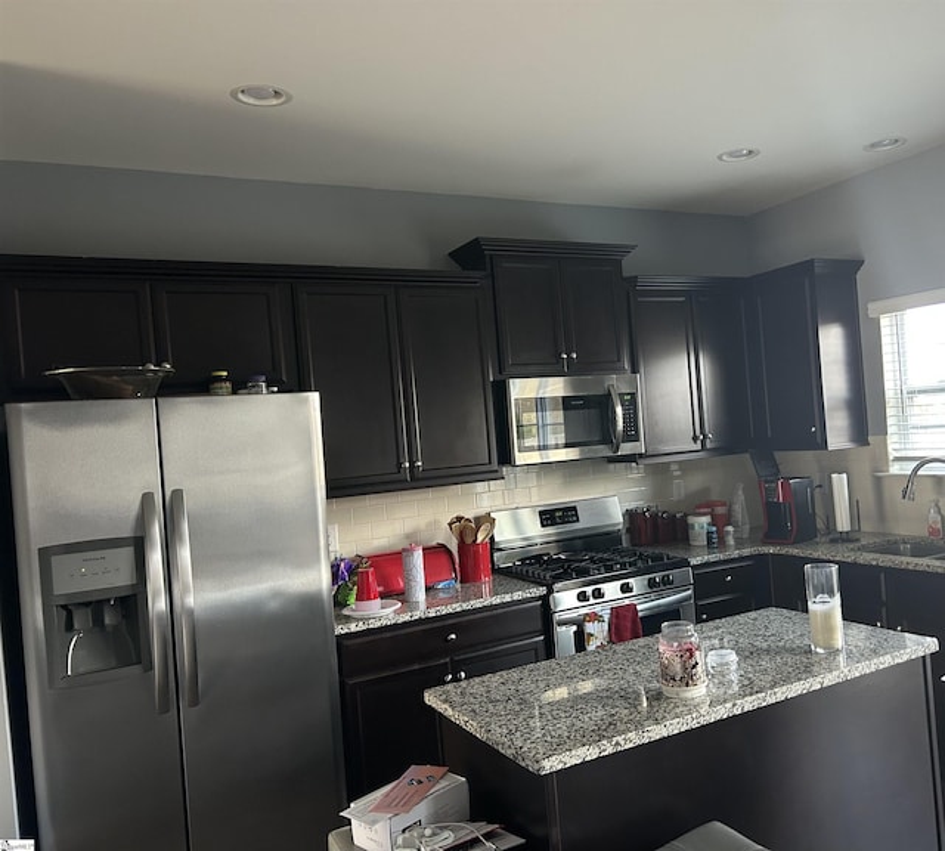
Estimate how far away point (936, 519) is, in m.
3.957
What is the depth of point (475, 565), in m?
3.832
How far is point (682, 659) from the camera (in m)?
1.872
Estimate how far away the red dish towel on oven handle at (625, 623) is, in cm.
316.6
